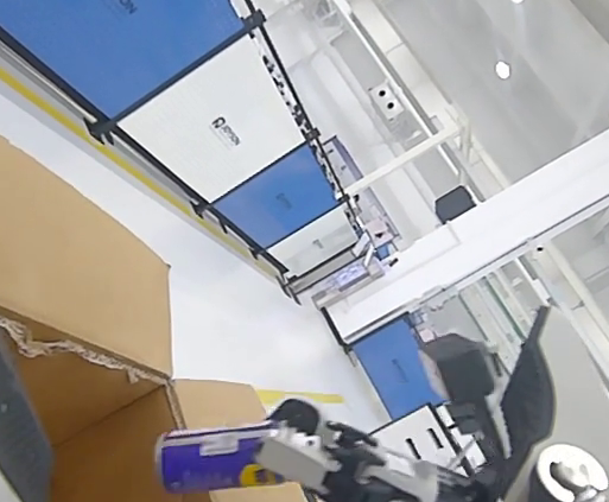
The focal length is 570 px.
Between the open cardboard box located at [10, 253] and the surface at [204, 52], the greater distance from the camera belongs to the surface at [204, 52].
Between the surface at [37, 95] and the surface at [417, 175], the greater distance from the camera belongs to the surface at [417, 175].
Between the surface at [455, 241] and the surface at [135, 385], the greater distance from the camera belongs to the surface at [455, 241].
Between the surface at [286, 132] and the surface at [44, 377], the greater distance from the camera belongs to the surface at [286, 132].
In the real scene, the open cardboard box located at [10, 253] and the surface at [135, 385] are separated by 0.2m, point to point.
Between the surface at [417, 175] and the surface at [204, 52], the distance is 4.8m.
